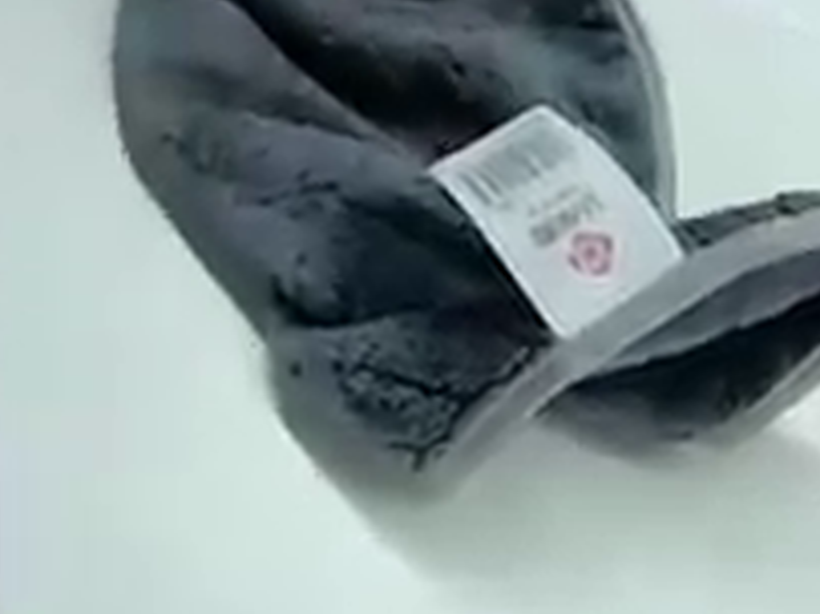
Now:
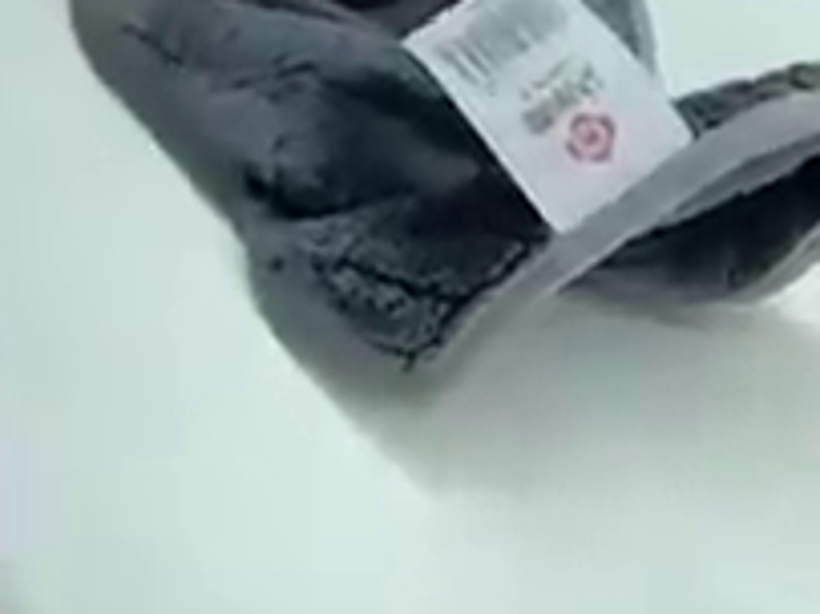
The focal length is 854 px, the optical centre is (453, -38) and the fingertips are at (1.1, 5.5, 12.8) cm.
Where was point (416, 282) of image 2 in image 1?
[429, 383]
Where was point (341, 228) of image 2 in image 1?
[357, 337]
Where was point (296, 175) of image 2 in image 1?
[315, 289]
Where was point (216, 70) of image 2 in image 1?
[242, 184]
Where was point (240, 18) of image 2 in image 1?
[268, 135]
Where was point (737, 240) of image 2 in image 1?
[728, 371]
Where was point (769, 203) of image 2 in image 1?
[760, 339]
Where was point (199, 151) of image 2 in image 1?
[227, 259]
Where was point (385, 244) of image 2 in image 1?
[401, 347]
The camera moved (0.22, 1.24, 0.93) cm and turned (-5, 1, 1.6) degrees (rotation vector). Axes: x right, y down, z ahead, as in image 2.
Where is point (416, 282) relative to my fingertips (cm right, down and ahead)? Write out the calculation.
In image 1: (429, 383)
Lens distortion: too large to triangulate
Depth by eye ~ 17.4 cm
Right of the camera ~ -0.8 cm
Down from the camera ~ 6.9 cm
From the fingertips = (right, down, depth) - fingertips = (-0.8, 6.9, 17.4) - (1.1, 5.5, 12.8) = (-1.9, 1.4, 4.6) cm
Is that point where the fingertips would close? no
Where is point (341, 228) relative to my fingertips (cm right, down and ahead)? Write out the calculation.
In image 1: (357, 337)
Lens distortion: too large to triangulate
Depth by eye ~ 19.1 cm
Right of the camera ~ -2.6 cm
Down from the camera ~ 6.2 cm
From the fingertips = (right, down, depth) - fingertips = (-2.6, 6.2, 19.1) - (1.1, 5.5, 12.8) = (-3.7, 0.7, 6.3) cm
Is that point where the fingertips would close? no
